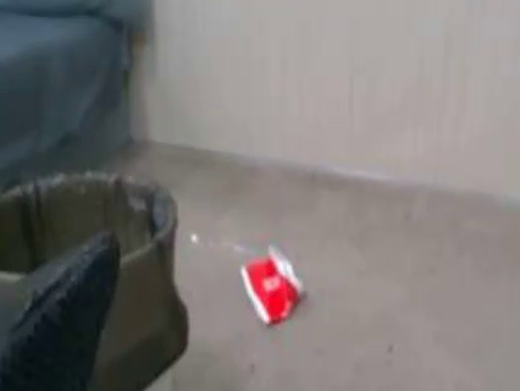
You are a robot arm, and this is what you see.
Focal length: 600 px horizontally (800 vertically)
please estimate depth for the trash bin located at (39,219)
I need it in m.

0.797 meters

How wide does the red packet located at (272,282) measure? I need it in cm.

9.1 centimeters

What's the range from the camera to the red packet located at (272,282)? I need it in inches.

44.5 inches

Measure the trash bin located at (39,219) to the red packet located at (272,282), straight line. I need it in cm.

44.3 centimeters

